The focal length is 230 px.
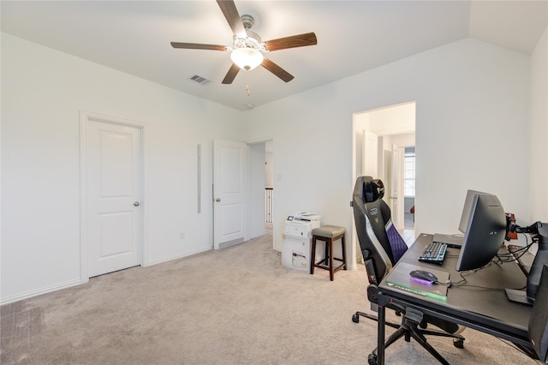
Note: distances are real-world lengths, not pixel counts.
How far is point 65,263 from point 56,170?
3.61ft

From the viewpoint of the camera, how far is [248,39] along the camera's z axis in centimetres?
192

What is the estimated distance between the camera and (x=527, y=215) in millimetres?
2109

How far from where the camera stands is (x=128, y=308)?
2.29 meters

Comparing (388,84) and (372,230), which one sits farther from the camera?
(388,84)

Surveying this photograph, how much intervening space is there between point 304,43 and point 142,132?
8.94 feet

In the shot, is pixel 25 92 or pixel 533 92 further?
pixel 25 92

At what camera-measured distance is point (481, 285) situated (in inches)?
44.3

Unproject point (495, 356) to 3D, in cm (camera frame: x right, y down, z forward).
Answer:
(158, 125, 164)

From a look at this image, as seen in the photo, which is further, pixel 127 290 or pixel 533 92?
pixel 127 290

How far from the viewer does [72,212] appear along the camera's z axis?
279 cm

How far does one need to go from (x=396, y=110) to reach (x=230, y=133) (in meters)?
3.07

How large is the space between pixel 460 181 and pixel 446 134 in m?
0.53

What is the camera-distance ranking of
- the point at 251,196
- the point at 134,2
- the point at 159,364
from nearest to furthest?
the point at 159,364, the point at 134,2, the point at 251,196

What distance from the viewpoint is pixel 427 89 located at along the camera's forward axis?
263 centimetres

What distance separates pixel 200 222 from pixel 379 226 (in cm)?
313

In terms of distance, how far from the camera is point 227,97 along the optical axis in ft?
13.3

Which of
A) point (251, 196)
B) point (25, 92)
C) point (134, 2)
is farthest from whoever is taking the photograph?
point (251, 196)

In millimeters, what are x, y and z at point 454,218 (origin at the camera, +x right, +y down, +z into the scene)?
(1951, 385, 2480)

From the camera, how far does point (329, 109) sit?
3.48 m

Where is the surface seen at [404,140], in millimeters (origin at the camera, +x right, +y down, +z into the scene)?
(3074, -978, 5395)

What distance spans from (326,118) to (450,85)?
4.97ft

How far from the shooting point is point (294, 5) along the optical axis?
6.26 ft
